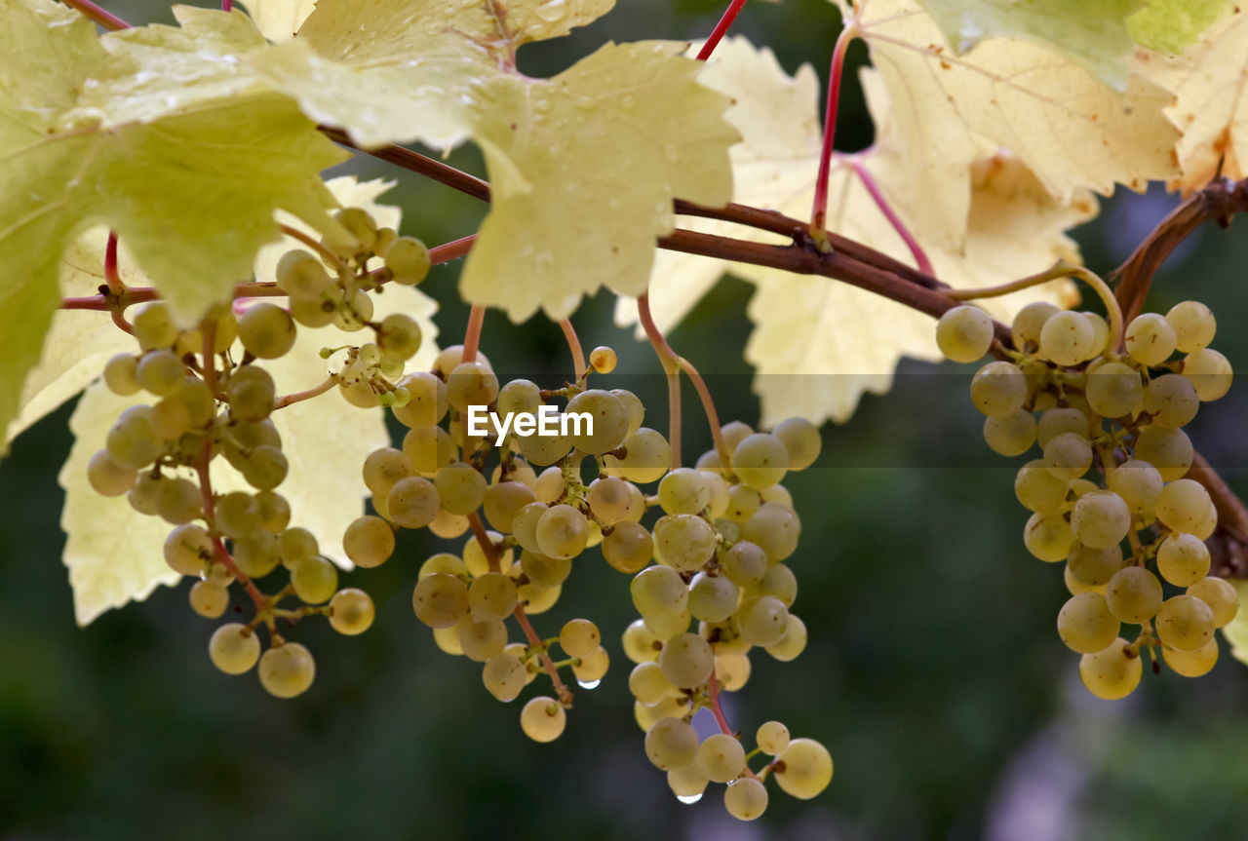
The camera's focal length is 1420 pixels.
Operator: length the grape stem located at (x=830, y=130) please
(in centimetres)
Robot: 6
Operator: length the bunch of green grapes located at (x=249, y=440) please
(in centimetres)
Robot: 11
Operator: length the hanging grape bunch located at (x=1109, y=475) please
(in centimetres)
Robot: 10
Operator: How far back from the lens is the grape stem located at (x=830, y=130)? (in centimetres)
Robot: 40
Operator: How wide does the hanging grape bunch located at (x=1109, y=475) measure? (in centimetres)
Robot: 6
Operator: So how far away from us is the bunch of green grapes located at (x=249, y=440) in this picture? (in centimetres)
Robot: 33
